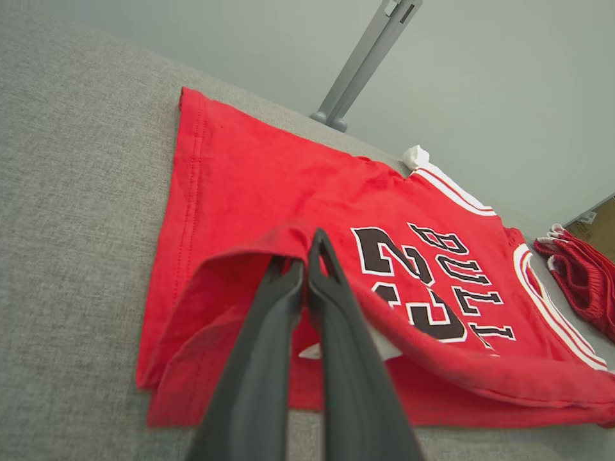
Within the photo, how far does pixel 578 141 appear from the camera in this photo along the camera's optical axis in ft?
2.677

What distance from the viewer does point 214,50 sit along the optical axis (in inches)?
22.06

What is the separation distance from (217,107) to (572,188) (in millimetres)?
1126

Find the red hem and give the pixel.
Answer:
(296, 234)

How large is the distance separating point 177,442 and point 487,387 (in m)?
0.158

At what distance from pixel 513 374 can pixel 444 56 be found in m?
0.646

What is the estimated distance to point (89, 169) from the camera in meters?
0.170

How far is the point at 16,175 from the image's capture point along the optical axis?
0.147m

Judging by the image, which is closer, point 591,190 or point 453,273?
point 453,273

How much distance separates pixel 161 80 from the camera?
0.849ft

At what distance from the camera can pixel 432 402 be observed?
0.188 m

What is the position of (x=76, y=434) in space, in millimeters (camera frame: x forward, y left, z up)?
(109, 84, -74)

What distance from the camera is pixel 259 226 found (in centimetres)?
19.9

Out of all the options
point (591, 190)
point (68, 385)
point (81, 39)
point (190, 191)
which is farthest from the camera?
point (591, 190)

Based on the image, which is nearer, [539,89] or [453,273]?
[453,273]

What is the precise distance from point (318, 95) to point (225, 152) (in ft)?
1.641

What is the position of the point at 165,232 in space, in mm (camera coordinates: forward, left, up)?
(167, 77, -1)

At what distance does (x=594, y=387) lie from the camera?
8.10 inches
